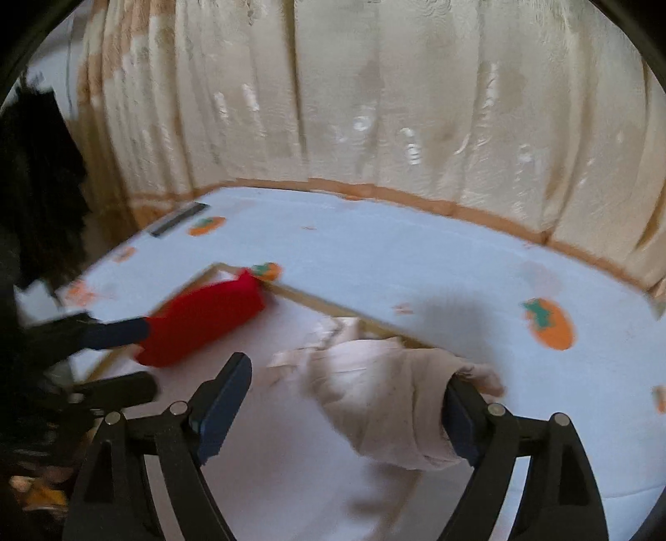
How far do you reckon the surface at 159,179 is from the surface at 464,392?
101.9 centimeters.
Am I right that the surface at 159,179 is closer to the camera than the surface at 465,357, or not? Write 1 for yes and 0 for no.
0
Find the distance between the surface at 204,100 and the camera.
47.2 centimeters.
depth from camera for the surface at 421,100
31.1 centimeters.
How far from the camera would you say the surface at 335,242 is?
38.3 centimeters.
